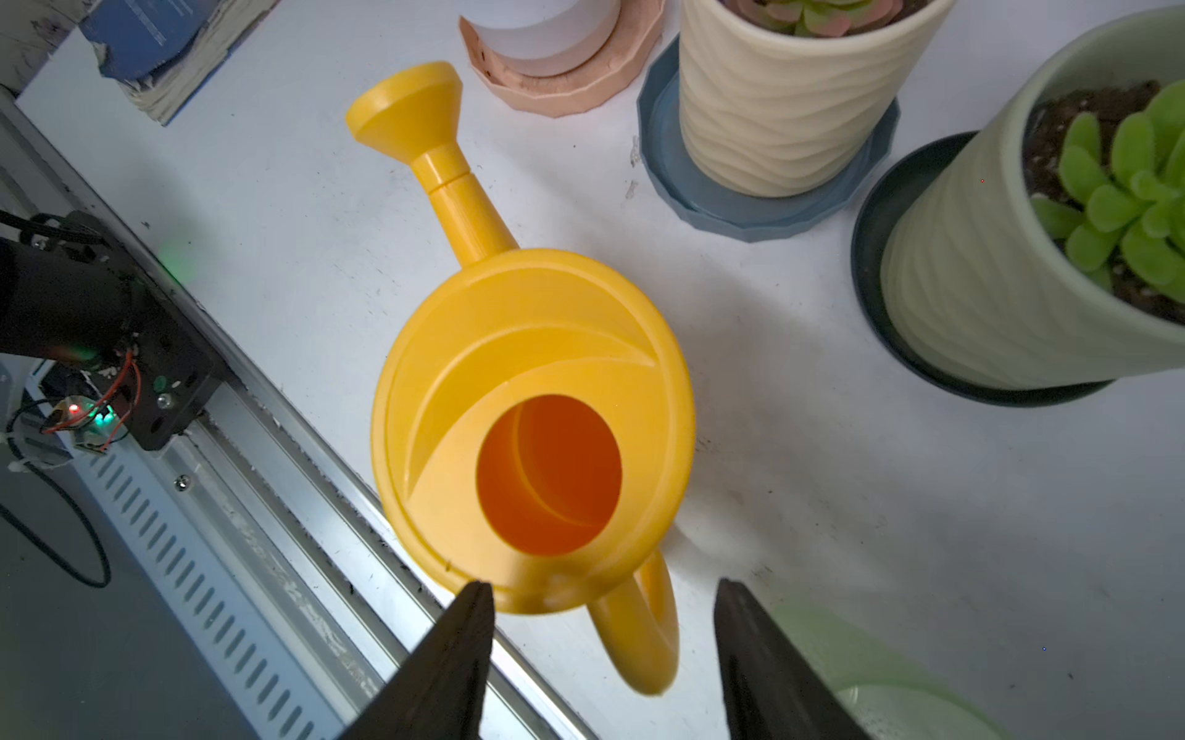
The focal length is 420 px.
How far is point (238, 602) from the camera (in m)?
0.250
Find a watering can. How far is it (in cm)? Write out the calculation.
Position in the image: (532, 307)
Endpoints: (376, 391), (687, 368)
Apparent span = √((687 − 376)² + (391 − 368)²) = 312 px
True span ≈ 8.5 cm
Depth = focal length × true span ÷ apparent span = 420 × 8.5 ÷ 312 = 11.4 cm
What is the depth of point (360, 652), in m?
0.233
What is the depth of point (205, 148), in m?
0.321
